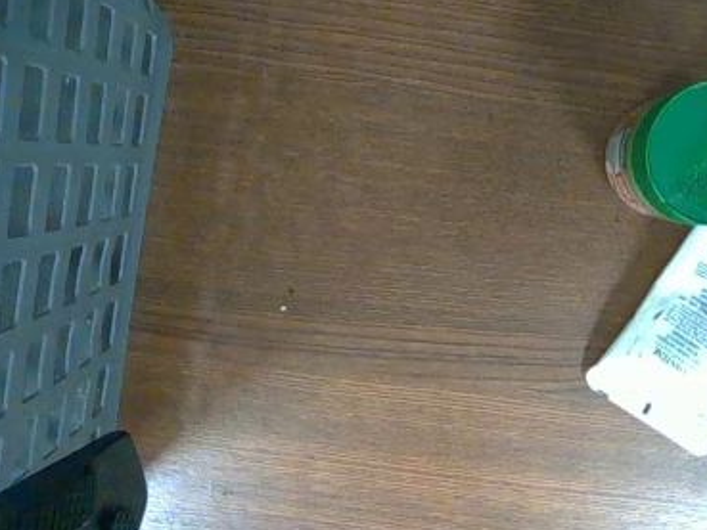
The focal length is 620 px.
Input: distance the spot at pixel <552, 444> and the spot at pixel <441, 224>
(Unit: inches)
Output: approx. 5.9 inches
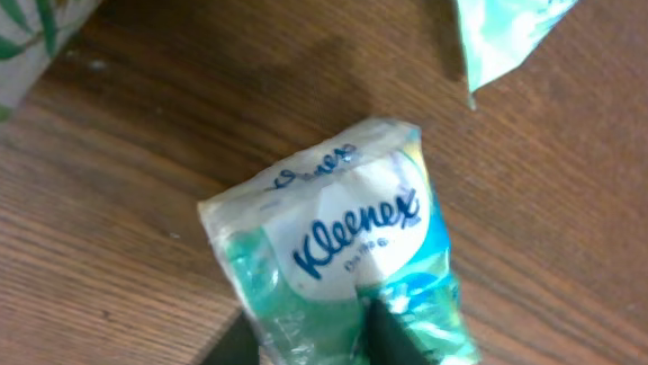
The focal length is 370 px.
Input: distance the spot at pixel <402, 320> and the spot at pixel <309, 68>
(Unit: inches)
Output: approx. 2.6 inches
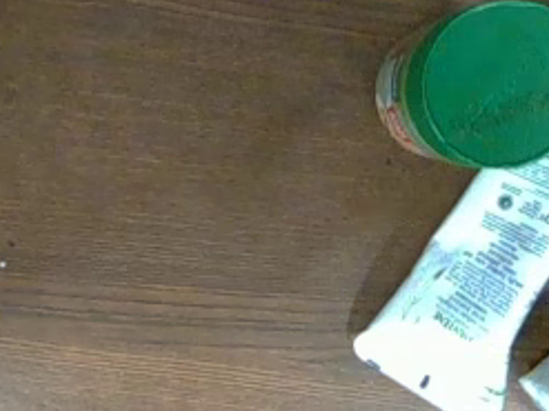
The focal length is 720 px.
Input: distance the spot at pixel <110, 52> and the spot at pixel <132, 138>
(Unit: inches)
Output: approx. 1.8 inches
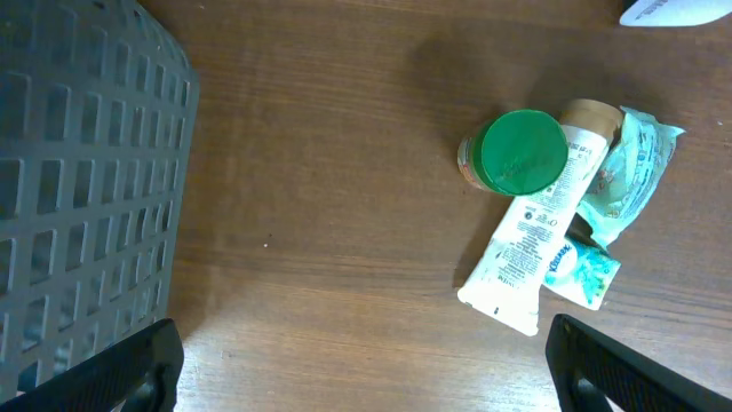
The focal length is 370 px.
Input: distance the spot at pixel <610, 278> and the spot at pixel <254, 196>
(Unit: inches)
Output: approx. 13.7 inches
